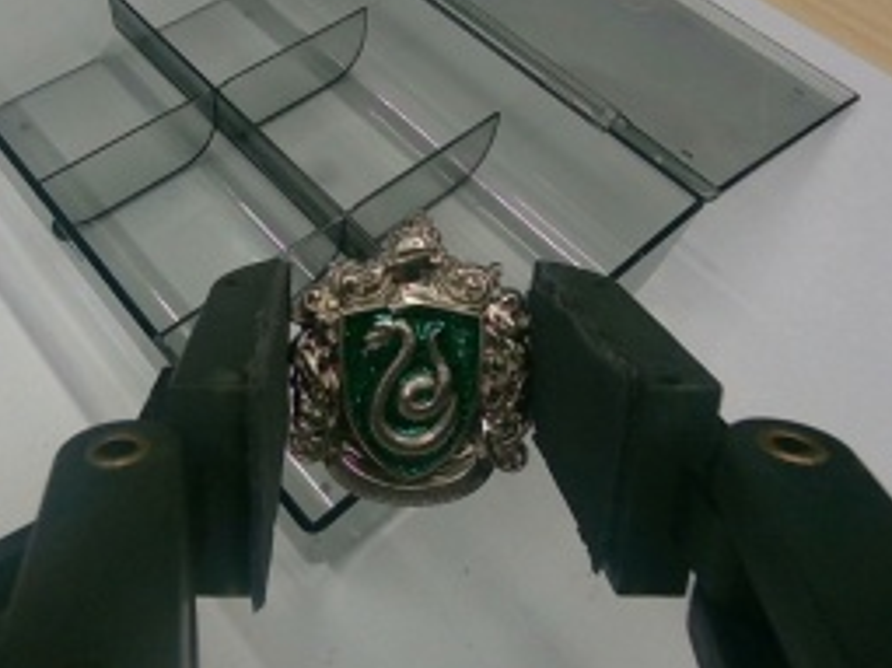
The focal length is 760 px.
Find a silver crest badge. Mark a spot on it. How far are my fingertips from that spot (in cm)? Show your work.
Where the fingertips would meet: pixel (405, 323), depth ≈ 11.2 cm
Silver crest badge: pixel (411, 340), depth ≈ 8.5 cm
Ahead = object depth − fingertip depth = 8.5 − 11.2 = -2.7 cm
Right of the fingertips ≈ -0.1 cm
Down from the fingertips ≈ 0.0 cm
Straight-line distance = √(ahead² + right² + down²) = √((-2.7)² + (-0.1)² + 0.0²) = 2.7 cm
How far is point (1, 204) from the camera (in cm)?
22.7
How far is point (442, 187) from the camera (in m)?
0.223
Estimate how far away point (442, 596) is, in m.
0.172
